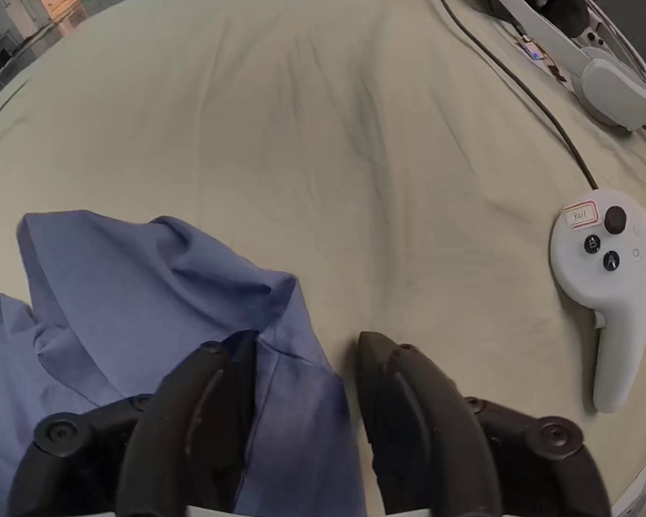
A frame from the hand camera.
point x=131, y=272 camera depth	116 millimeters
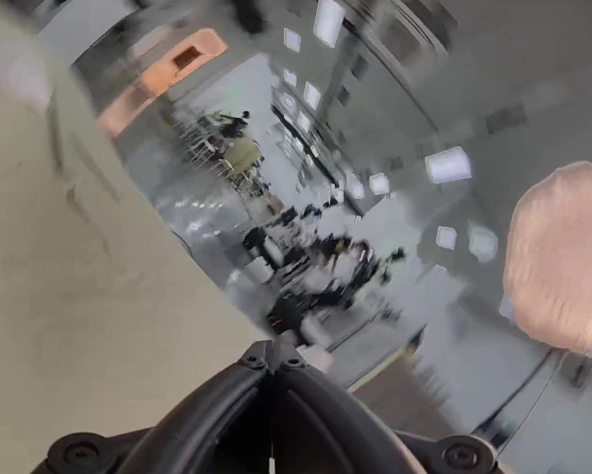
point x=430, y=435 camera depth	606 millimeters
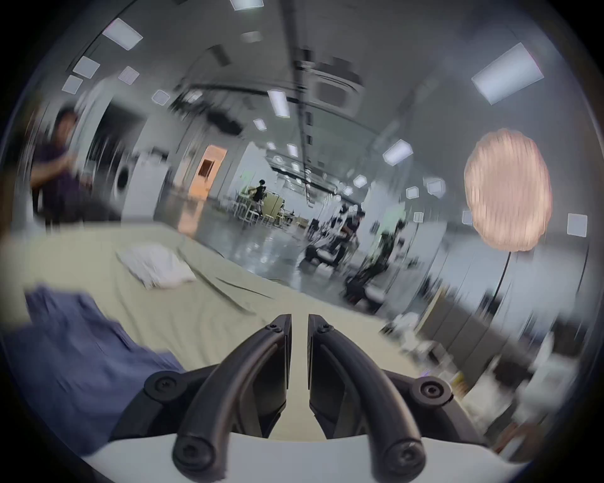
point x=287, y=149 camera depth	6388 millimeters
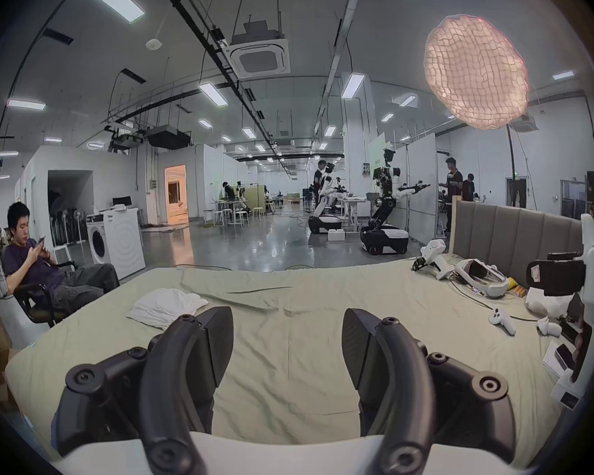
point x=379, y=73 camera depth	4267 millimeters
